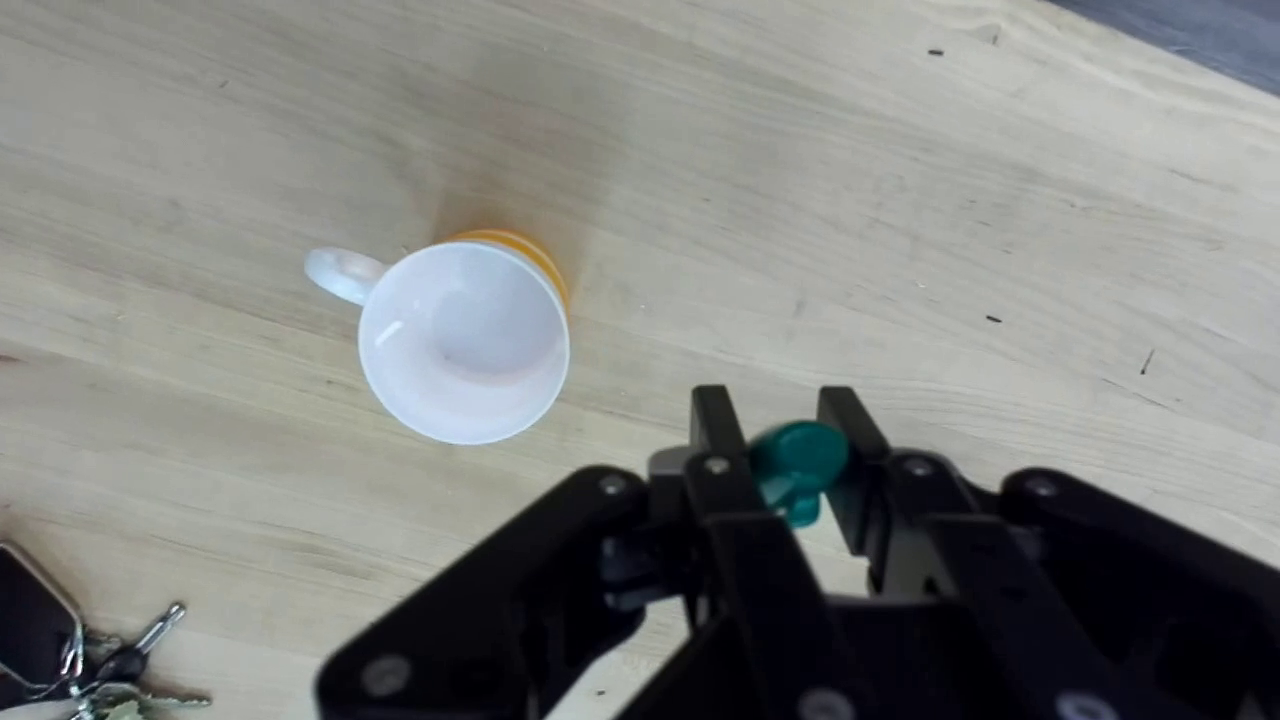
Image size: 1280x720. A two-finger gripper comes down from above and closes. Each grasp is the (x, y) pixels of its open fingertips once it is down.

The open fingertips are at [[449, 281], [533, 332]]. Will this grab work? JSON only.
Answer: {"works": false, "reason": "too_narrow"}

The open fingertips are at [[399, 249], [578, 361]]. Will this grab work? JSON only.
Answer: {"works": true}

